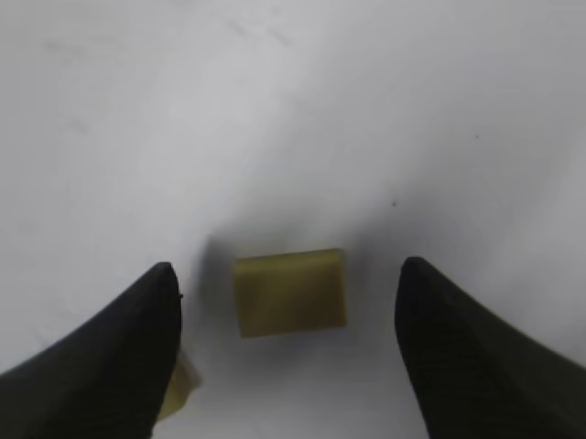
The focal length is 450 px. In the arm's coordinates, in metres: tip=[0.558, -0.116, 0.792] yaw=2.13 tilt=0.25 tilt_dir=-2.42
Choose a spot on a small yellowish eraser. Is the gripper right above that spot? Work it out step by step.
Small yellowish eraser: at (288, 292)
Where the gripper would land: (290, 291)
Gap right in the image ≈ -0.001 m
Gap up in the image ≈ -0.001 m
Image right, in the arm's axes = (cos(yaw), sin(yaw)) = (cos(2.13), sin(2.13)) = (-0.531, 0.848)
Image up, in the arm's axes = (-sin(yaw), cos(yaw)) = (-0.848, -0.531)
Move = gap right × image right + gap up × image up = -0.001 × (-0.531, 0.848) + (-0.001) × (-0.848, -0.531) = (0.001, 0.000) m
Goal = tip + move = (0.558, -0.116) + (0.001, 0.000) = (0.559, -0.116) m
Length of the move = √(0.001² + 0.000²) = 0.001 m
Lined up (within 0.02 m)? 0.001 < 0.02, so yes
